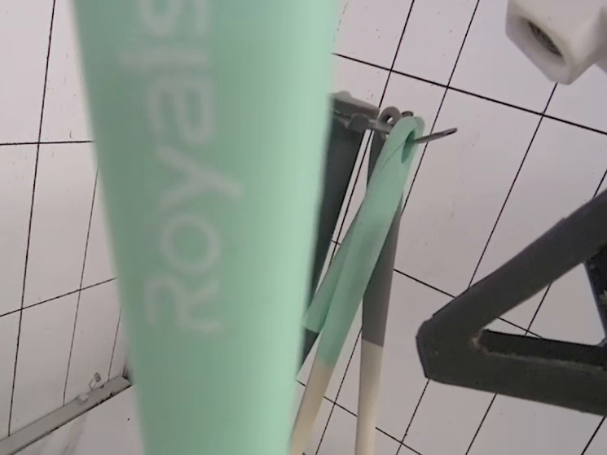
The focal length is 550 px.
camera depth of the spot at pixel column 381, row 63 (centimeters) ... 54
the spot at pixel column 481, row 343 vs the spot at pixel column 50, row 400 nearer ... spot at pixel column 481, row 343
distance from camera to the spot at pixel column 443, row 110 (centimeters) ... 53
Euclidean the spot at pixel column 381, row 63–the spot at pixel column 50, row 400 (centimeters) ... 52
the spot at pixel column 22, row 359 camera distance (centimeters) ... 56
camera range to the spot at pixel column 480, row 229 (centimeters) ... 53
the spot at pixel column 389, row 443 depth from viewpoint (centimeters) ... 60
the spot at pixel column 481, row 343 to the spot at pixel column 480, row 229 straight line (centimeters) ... 38
